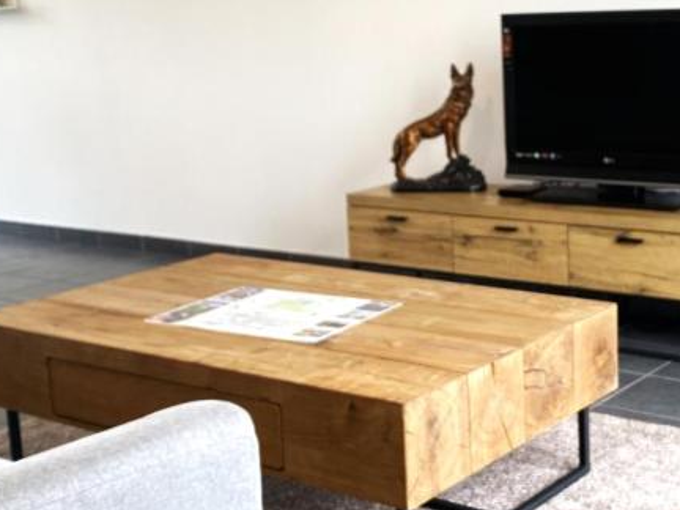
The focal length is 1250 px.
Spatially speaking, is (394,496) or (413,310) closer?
(394,496)

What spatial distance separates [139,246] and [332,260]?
128cm

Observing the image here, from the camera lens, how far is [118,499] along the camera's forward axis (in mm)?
1696

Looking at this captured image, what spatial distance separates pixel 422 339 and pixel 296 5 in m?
3.03

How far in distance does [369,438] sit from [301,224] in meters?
3.37

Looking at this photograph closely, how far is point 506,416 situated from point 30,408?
1.21 metres

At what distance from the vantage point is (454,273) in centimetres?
451

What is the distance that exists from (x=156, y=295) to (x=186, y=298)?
3.6 inches

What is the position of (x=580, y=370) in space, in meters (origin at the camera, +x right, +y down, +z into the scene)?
(0.56, 0.27, 2.85)

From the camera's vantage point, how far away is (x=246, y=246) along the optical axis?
5.97 m

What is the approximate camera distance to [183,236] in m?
6.27

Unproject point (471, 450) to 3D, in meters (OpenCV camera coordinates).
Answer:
(0.27, 0.40, 2.53)

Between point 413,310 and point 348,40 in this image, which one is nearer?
point 413,310

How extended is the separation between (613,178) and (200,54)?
2.37 m

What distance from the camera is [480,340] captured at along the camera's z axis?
2740 millimetres

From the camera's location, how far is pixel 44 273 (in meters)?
6.03

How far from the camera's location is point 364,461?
8.02ft

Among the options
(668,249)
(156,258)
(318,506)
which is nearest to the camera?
(318,506)

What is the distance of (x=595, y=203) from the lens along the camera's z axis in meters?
4.30

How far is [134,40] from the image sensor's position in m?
6.20

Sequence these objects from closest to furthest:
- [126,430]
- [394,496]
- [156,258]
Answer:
1. [126,430]
2. [394,496]
3. [156,258]

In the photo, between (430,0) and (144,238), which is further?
(144,238)

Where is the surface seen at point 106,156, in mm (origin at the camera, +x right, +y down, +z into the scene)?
(-1177, -500, 6484)
